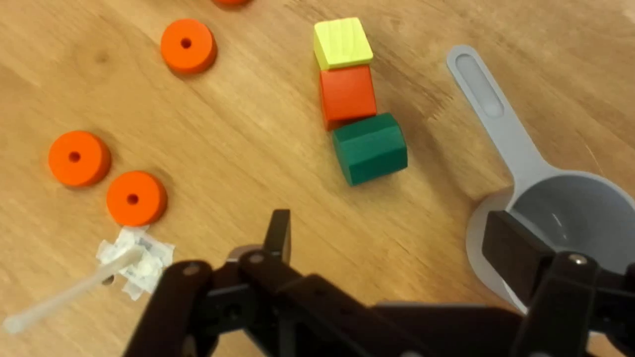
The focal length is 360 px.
[INFO] the green prism located at column 370, row 148 z distance from camera: 21.7cm
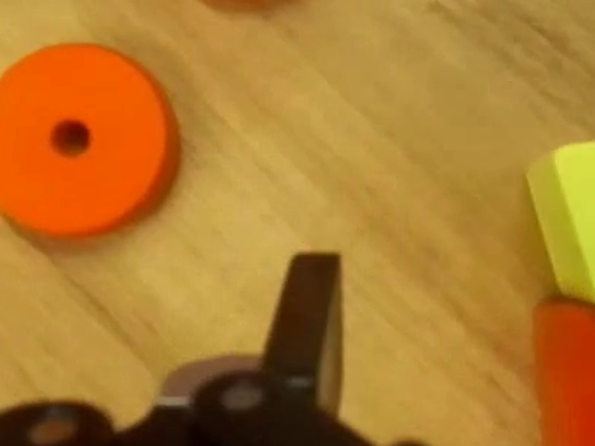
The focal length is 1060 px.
[INFO] the surface at column 158, row 261 z distance from camera: 21.3cm
